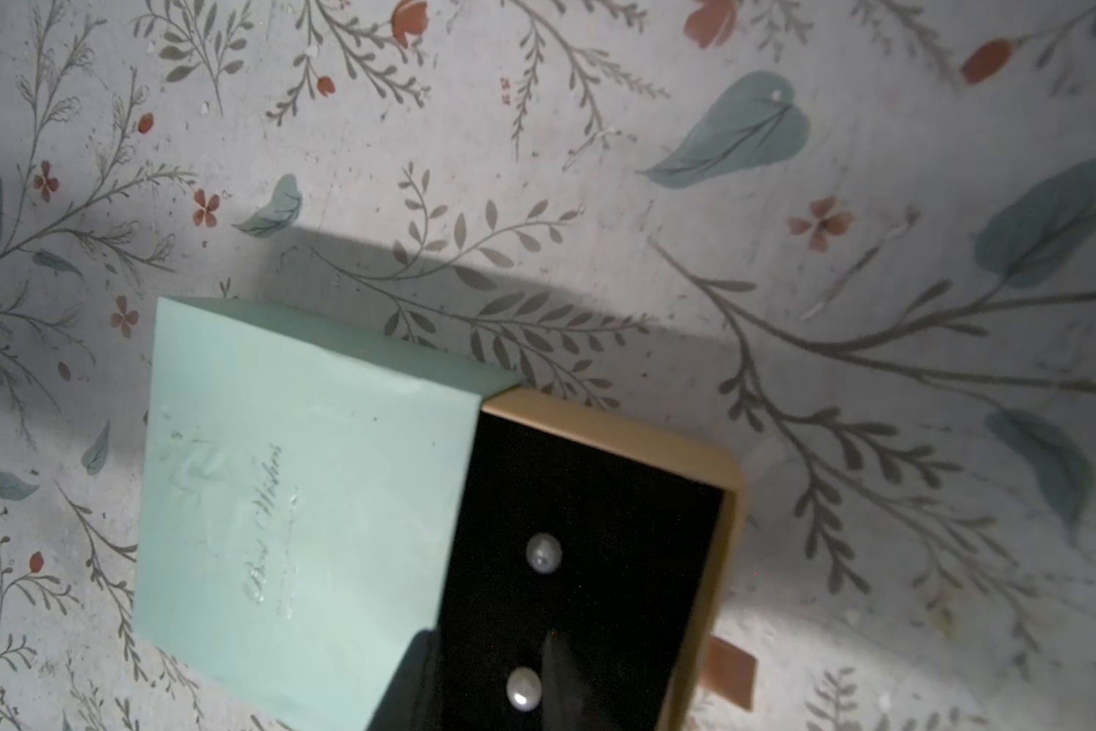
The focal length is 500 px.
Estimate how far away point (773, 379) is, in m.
0.113
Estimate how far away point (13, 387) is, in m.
0.210
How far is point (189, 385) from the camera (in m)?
0.124
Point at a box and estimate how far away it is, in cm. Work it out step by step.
Position in the image: (357, 467)
Endpoints: (143, 489), (702, 657)
Size in the image = sqrt((702 - 143)**2 + (657 - 489)**2) = 584 px
True size ~ 13.8 cm
Distance = focal length * true size / size in the image = 500 * 13.8 / 584 = 11.8 cm
